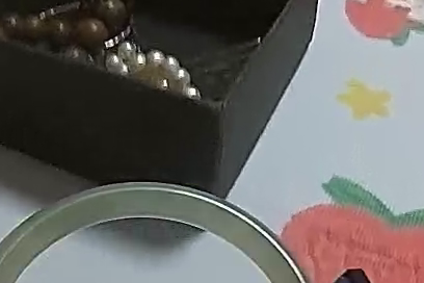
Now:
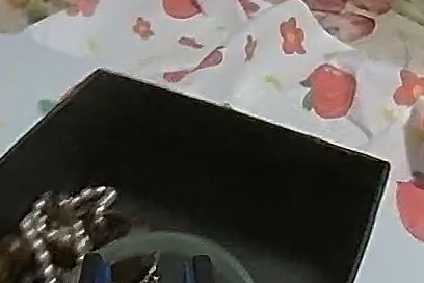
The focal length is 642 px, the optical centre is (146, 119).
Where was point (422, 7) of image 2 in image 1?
out of view
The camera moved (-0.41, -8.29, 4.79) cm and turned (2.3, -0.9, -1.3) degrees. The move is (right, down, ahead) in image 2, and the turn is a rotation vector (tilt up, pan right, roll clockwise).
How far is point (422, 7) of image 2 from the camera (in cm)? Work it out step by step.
In image 1: out of view, so can't triangulate
Estimated depth ≈ 102.0 cm
